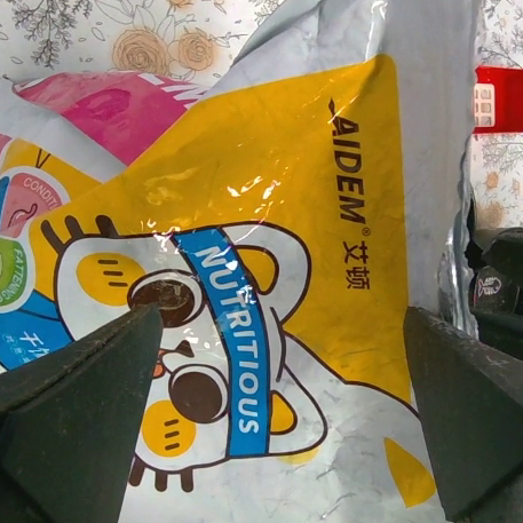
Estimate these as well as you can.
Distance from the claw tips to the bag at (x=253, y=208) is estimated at 3 centimetres.
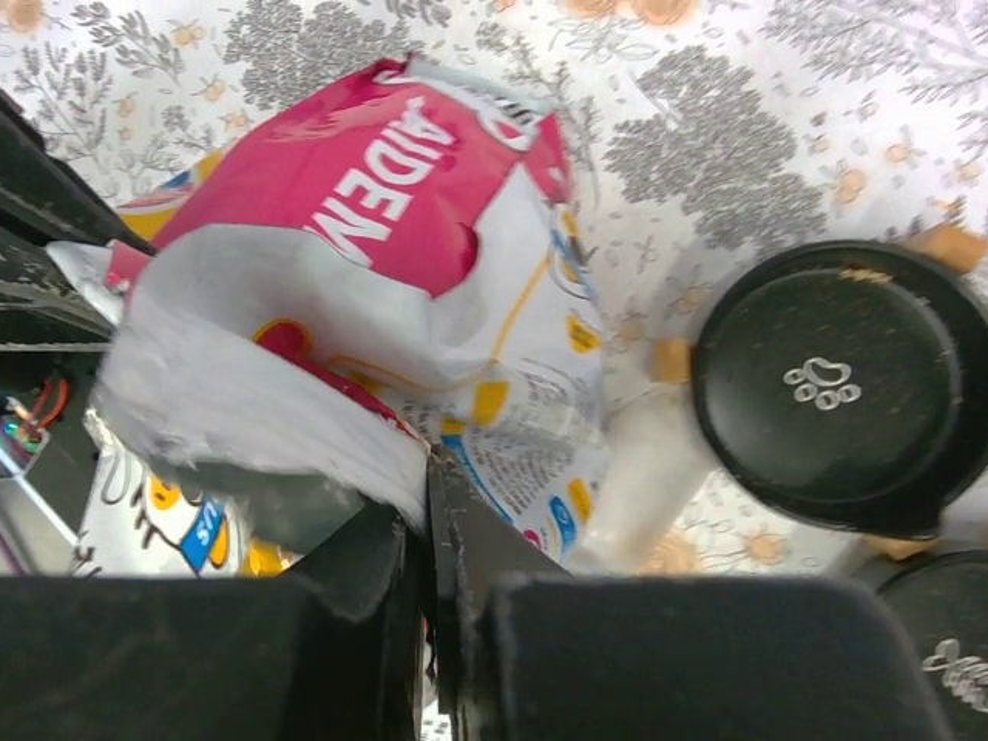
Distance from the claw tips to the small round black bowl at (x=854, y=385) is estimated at 26 centimetres.
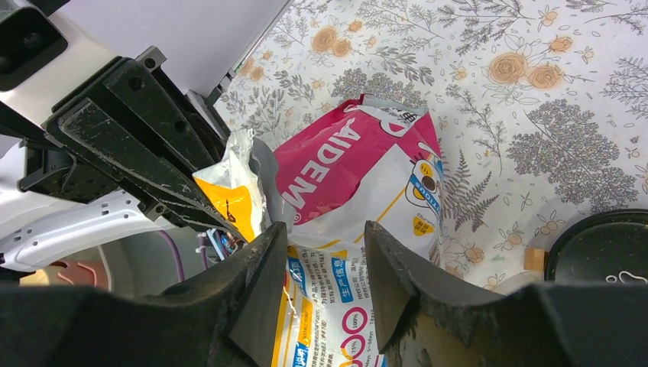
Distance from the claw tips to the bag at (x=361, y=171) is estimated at 10 centimetres.
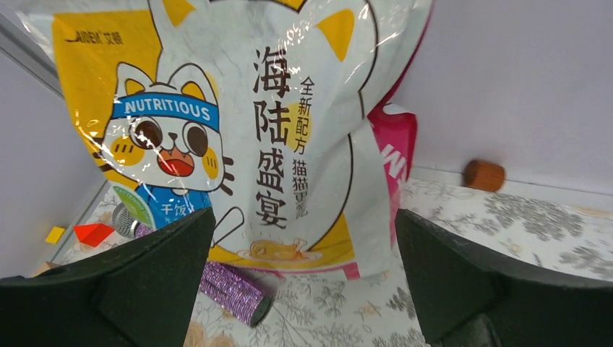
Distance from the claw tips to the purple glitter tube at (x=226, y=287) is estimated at 19 centimetres.
